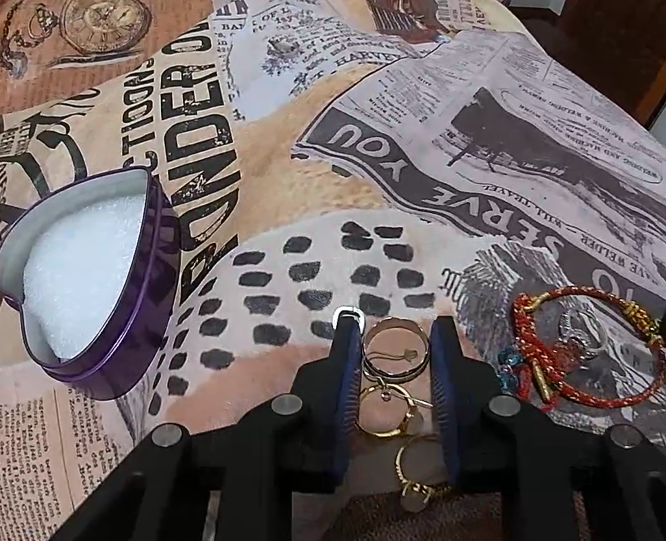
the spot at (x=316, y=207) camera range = 155 mm
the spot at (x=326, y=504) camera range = 98 mm
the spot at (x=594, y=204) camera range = 176 mm
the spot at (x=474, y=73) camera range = 252 mm
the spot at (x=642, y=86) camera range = 1267 mm
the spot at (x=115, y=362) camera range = 136 mm
